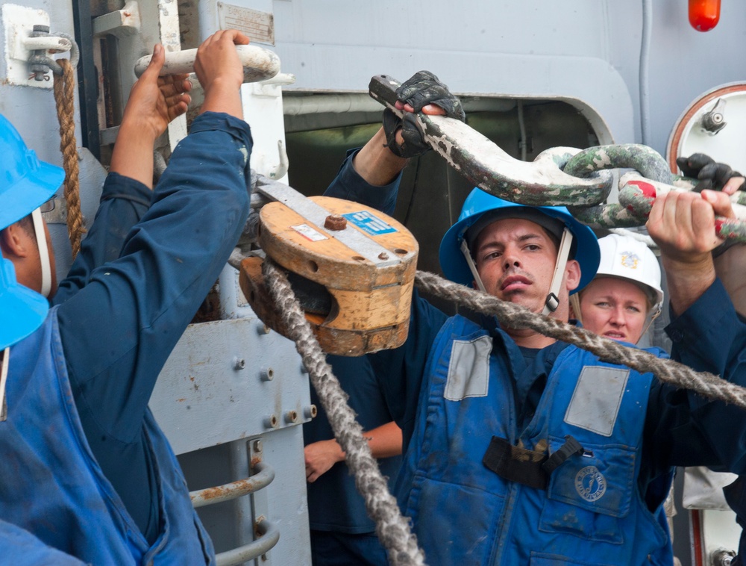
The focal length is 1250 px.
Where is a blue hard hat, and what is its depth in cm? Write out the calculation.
Location: (496, 204)
Opposite edges: (447, 232), (596, 240)
Size in the image = sqrt((596 - 447)**2 + (240 - 232)**2) = 149 px
True size ~ 31.0 cm
Depth = focal length * true size / size in the image = 1250 * 31.0 / 149 = 260.1 cm
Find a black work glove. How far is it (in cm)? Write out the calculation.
Location: (418, 99)
Opposite edges: (392, 151), (439, 81)
Size in the image = sqrt((439 - 392)**2 + (151 - 81)**2) = 84 px
True size ~ 14.3 cm
Depth = focal length * true size / size in the image = 1250 * 14.3 / 84 = 212.8 cm
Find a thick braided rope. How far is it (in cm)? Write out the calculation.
Location: (69, 151)
Opposite edges: (62, 59), (74, 257)
Size in the image = sqrt((74 - 62)**2 + (257 - 59)**2) = 198 px
True size ~ 33.4 cm
Depth = focal length * true size / size in the image = 1250 * 33.4 / 198 = 210.9 cm
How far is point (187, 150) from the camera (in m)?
1.939
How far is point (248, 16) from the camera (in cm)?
245.4
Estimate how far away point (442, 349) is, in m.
2.377
